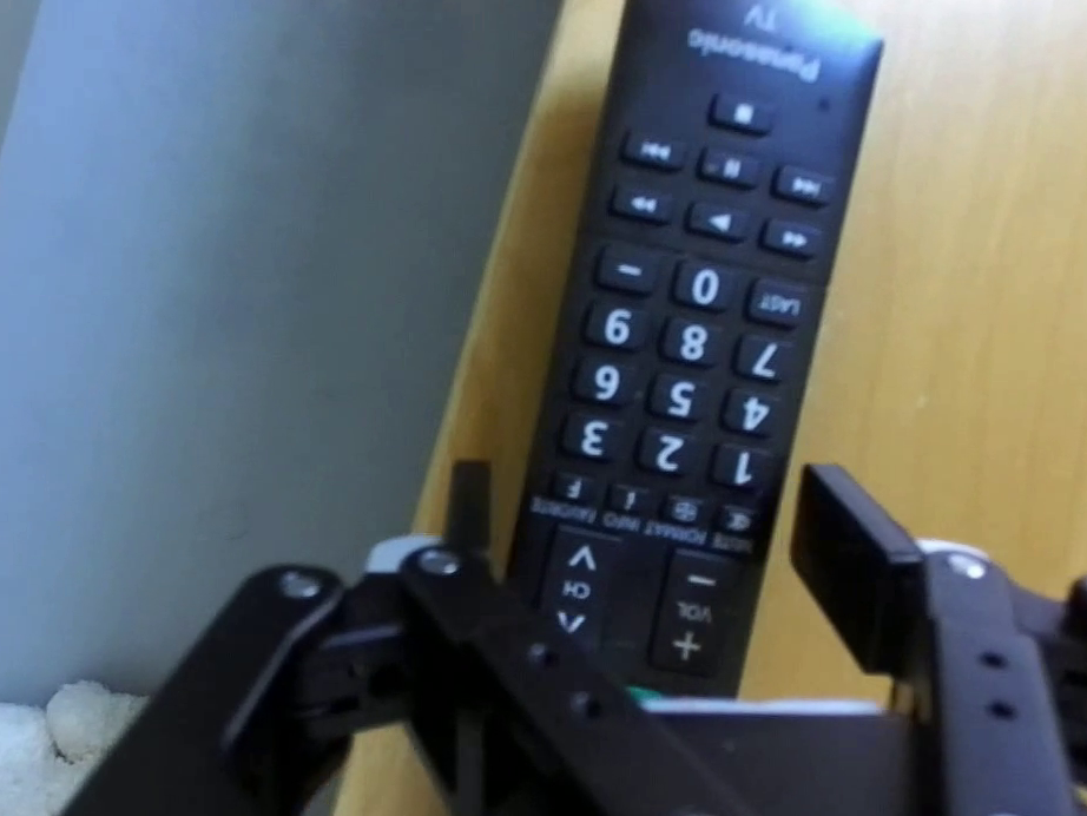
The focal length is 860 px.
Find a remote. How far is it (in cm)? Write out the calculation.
Pixel: (744, 71)
Edge pixels: (562, 304), (812, 360)
Apparent size = √((812 − 562)² + (360 − 304)²) = 256 px
Actual size ≈ 4.9 cm
Distance from the camera = focal length × actual size ÷ apparent size = 860 × 4.9 ÷ 256 = 16.5 cm
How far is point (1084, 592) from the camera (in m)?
0.116
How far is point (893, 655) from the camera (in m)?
0.131
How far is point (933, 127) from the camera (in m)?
0.191
